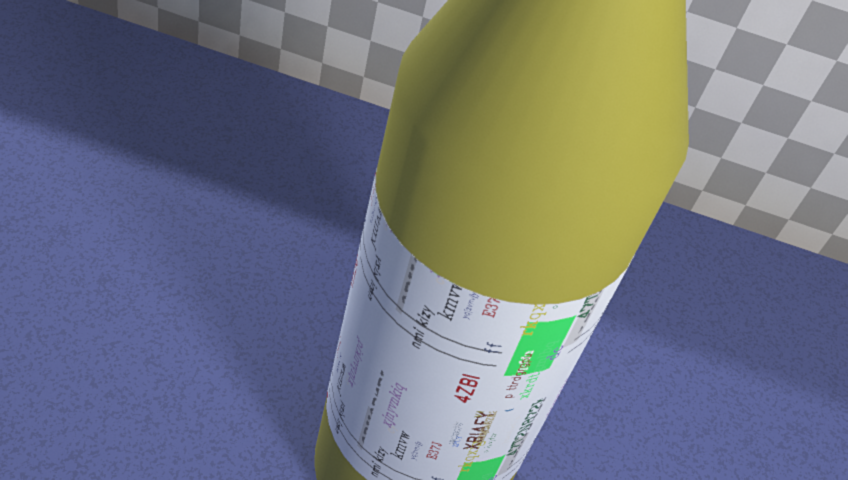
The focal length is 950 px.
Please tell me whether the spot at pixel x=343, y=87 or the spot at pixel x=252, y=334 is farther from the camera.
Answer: the spot at pixel x=343, y=87
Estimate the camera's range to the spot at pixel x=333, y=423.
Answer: 12.9 inches
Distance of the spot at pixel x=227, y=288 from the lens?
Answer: 16.4 inches
